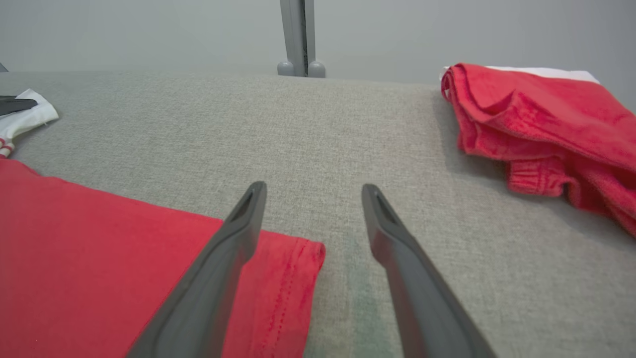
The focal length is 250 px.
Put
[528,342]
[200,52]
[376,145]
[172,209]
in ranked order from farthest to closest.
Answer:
[200,52], [376,145], [172,209], [528,342]

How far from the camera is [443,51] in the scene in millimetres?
479

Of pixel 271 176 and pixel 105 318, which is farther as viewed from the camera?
pixel 271 176

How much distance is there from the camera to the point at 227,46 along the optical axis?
0.551 metres

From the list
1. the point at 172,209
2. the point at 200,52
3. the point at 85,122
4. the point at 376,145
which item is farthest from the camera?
the point at 200,52

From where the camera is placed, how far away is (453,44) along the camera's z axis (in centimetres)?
46.6

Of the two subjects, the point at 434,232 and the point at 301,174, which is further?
the point at 301,174

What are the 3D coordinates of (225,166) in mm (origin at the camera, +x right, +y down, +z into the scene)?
(-66, -6, 176)

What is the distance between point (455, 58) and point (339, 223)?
50.5 centimetres

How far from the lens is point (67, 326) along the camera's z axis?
0.105 m

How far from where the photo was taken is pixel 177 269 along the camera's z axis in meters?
0.126

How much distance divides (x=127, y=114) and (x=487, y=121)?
0.961ft

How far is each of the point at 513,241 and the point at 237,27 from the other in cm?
58.9

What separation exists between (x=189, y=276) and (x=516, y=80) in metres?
0.254

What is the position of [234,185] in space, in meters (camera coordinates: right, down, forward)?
(-0.055, 0.007, 0.165)

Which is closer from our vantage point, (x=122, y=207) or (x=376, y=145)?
(x=122, y=207)

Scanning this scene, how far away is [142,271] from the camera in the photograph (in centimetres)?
12.5

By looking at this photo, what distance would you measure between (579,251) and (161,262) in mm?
235

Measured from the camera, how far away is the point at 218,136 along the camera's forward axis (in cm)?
20.0

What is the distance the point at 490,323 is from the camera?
4.38 inches

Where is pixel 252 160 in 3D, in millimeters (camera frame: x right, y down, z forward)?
(-47, -10, 179)

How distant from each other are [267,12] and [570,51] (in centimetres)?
58.6

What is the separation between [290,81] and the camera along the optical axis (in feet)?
0.881
